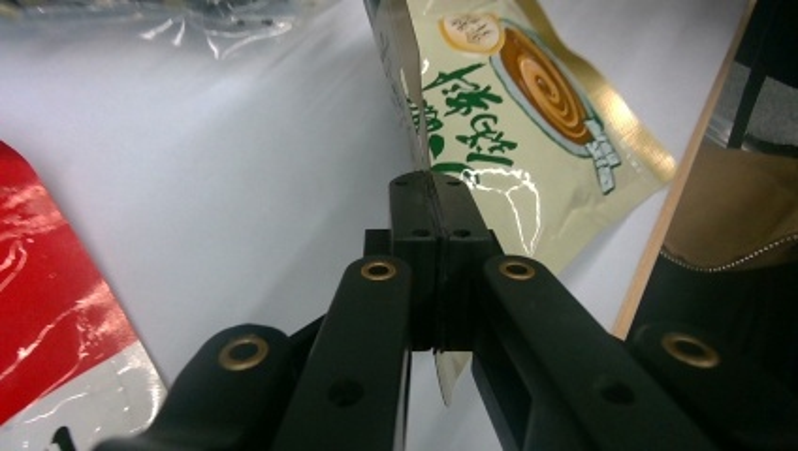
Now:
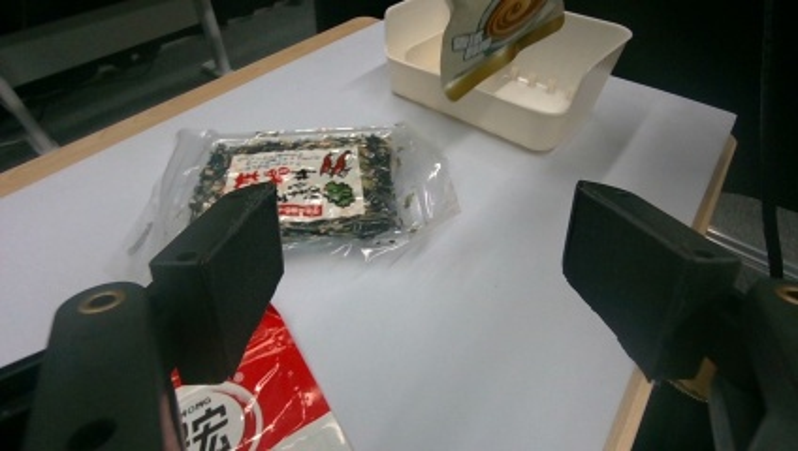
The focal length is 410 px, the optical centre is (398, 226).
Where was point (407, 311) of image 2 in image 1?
[296, 153]
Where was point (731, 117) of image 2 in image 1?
out of view
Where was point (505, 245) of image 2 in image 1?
hidden
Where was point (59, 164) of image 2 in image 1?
out of view
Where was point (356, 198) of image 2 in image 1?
out of view
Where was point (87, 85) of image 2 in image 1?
out of view
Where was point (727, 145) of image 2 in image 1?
out of view
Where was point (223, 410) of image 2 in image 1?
out of view
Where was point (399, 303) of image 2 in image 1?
[283, 139]
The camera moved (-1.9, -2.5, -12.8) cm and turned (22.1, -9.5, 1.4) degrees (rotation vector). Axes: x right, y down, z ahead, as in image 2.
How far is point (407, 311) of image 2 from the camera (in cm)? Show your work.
In image 1: (296, 153)
Lens distortion: small
Without the rotation = (296, 153) rotated by (-22.1, 9.5, -1.4) degrees = (366, 315)
Parallax in x = 366 − 407 = -41 px
Pixels from centre = 366 − 398 = -32 px
Depth = (focal length × move right − pixels from centre × move ahead) ÷ parallax = (410 × (-1.9) − (-32) × (-12.8)) ÷ (-41) = (-779 − 409.6) ÷ (-41) = -1188.6 ÷ (-41) = 29.0 cm
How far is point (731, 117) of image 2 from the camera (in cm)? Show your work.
In image 1: out of view, so can't triangulate
Depth by eye ≈ 47.3 cm
